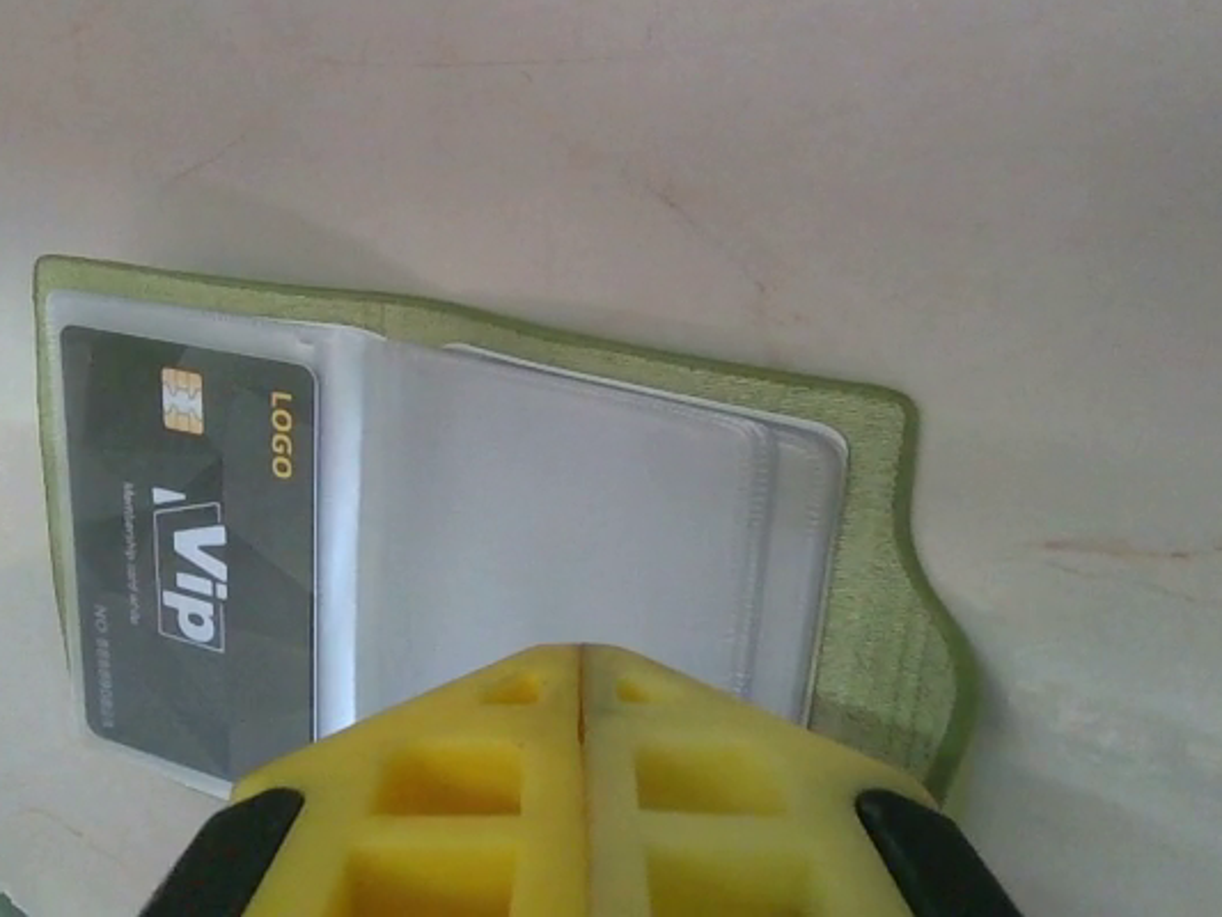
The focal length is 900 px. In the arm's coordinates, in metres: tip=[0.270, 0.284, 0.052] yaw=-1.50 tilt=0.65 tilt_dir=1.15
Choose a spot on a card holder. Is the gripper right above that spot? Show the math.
Card holder: at (505, 507)
Spot straight below the gripper: (730, 569)
Offset right in the image ~ -0.040 m
Offset up in the image ~ 0.001 m
Image right, in the arm's axes = (cos(yaw), sin(yaw)) = (cos(-1.50), sin(-1.50)) = (0.071, -0.997)
Image up, in the arm's axes = (-sin(yaw), cos(yaw)) = (0.997, 0.071)
Move = offset right * image right + offset up * image up = -0.040 * (0.071, -0.997) + 0.001 * (0.997, 0.071) = (-0.002, 0.040) m
Target = tip + move = (0.270, 0.284) + (-0.002, 0.040) = (0.268, 0.324) m
Length of the move = sqrt((-0.002)**2 + 0.040**2) = 0.040 m
Lined up (within 0.02 m)? 0.040 >= 0.02, so no
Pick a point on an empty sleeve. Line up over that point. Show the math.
Empty sleeve: at (572, 530)
Spot straight below the gripper: (730, 569)
Offset right in the image ~ -0.027 m
Offset up in the image ~ 0.000 m
Image right, in the arm's axes = (cos(yaw), sin(yaw)) = (cos(-1.50), sin(-1.50)) = (0.071, -0.997)
Image up, in the arm's axes = (-sin(yaw), cos(yaw)) = (0.997, 0.071)
Move = offset right * image right + offset up * image up = -0.027 * (0.071, -0.997) + 0.000 * (0.997, 0.071) = (-0.002, 0.027) m
Target = tip + move = (0.270, 0.284) + (-0.002, 0.027) = (0.268, 0.311) m
Length of the move = sqrt((-0.002)**2 + 0.027**2) = 0.027 m
Lined up before moving (within 0.02 m)? 0.027 >= 0.02, so no
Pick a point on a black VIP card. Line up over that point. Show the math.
Black VIP card: at (193, 551)
Spot straight below the gripper: (730, 569)
Offset right in the image ~ -0.097 m
Offset up in the image ~ -0.013 m
Image right, in the arm's axes = (cos(yaw), sin(yaw)) = (cos(-1.50), sin(-1.50)) = (0.071, -0.997)
Image up, in the arm's axes = (-sin(yaw), cos(yaw)) = (0.997, 0.071)
Move = offset right * image right + offset up * image up = -0.097 * (0.071, -0.997) + (-0.013) * (0.997, 0.071) = (-0.020, 0.096) m
Target = tip + move = (0.270, 0.284) + (-0.020, 0.096) = (0.250, 0.380) m
Length of the move = sqrt((-0.020)**2 + 0.096**2) = 0.098 m
Lined up before moving (within 0.02 m)? 0.098 >= 0.02, so no
